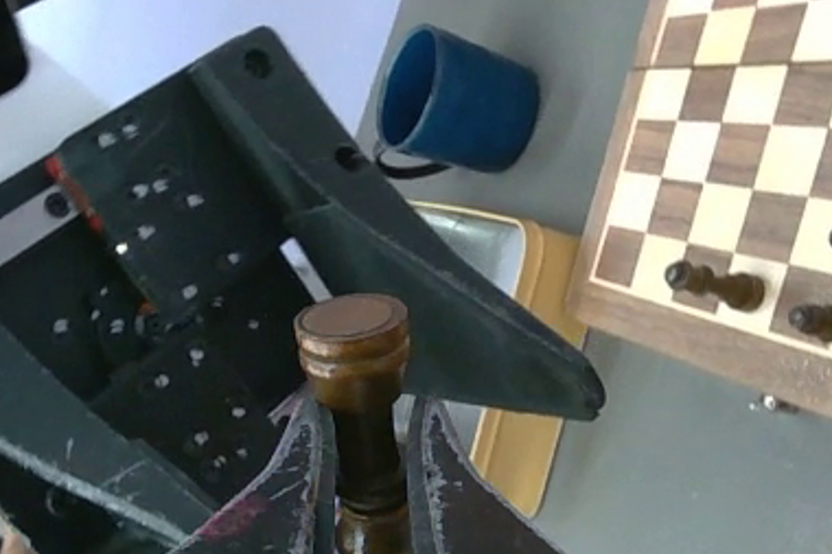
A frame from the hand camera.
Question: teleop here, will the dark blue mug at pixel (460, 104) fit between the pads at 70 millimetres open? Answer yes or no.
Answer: No

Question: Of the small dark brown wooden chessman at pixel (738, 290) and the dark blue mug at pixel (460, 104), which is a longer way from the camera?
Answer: The dark blue mug

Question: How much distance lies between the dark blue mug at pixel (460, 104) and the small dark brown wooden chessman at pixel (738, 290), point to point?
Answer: 258 millimetres

